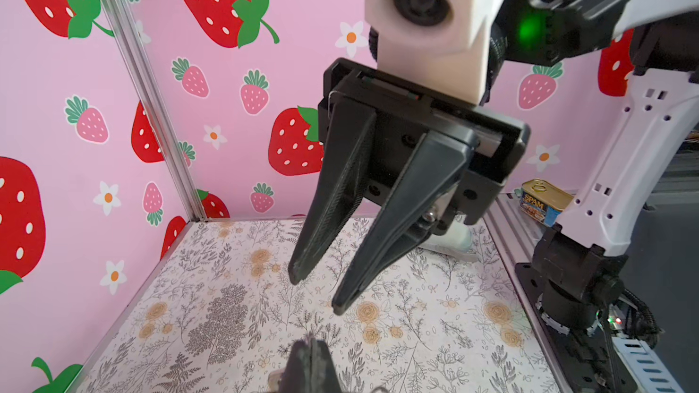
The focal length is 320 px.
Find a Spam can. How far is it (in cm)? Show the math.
Pixel: (543, 200)
Endpoints: (533, 217), (551, 184)
Size in the image = sqrt((551 - 533)**2 + (217 - 184)**2) = 38 px
Real size ~ 7.4 cm
Depth = focal length * real size / size in the image = 320 * 7.4 / 38 = 62.3 cm
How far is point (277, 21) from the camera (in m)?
0.627
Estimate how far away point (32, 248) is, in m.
0.501
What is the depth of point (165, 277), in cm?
69.8
